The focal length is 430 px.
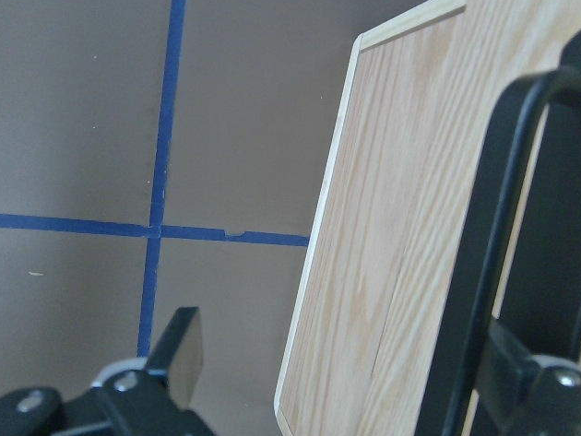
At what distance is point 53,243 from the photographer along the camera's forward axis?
1.045 feet

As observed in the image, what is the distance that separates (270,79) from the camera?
339 mm

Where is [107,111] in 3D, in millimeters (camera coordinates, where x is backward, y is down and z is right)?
(-311, -76, -131)

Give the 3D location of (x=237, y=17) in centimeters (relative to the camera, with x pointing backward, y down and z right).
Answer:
(-32.3, -15.1, -4.0)

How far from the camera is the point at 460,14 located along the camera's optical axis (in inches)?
8.77

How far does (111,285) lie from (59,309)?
40 mm

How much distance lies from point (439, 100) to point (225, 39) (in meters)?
0.17

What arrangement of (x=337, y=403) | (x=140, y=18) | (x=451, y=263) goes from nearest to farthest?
(x=451, y=263)
(x=337, y=403)
(x=140, y=18)

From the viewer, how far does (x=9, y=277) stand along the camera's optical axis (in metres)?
0.32

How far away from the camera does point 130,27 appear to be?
305mm

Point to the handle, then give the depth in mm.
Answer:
(483,245), 123 mm

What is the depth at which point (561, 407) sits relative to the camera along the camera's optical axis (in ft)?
0.29

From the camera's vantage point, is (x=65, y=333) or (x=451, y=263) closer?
(x=451, y=263)

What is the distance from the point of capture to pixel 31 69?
29.3 centimetres

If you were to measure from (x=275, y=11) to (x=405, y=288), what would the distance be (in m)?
0.23

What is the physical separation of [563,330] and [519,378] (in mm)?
39

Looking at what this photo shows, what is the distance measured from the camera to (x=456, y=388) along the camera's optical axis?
127 millimetres

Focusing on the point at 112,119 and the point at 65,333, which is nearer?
the point at 112,119
